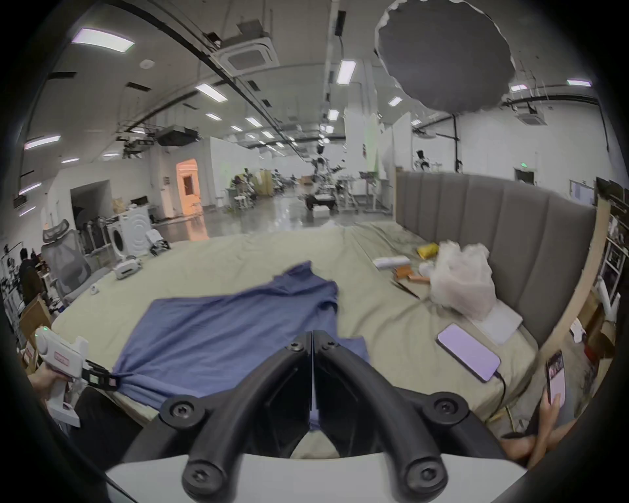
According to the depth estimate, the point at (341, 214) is 12.6 feet from the camera.
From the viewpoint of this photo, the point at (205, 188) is 20.3 feet away.
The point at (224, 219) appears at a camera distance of 15.2 feet.
